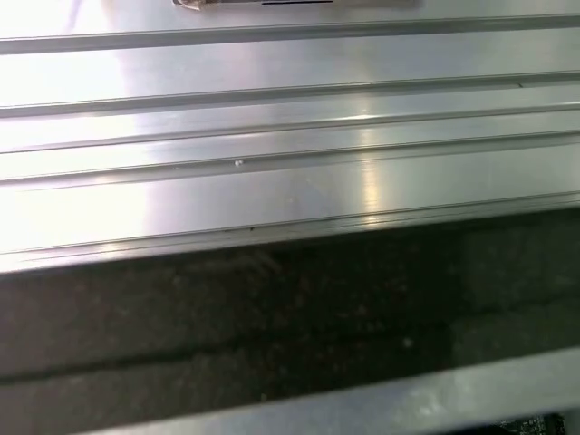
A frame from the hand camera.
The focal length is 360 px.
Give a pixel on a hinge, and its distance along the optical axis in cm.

Not visible.

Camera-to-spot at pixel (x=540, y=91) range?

~22.8 centimeters.

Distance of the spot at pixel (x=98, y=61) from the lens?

~20.1 centimeters.

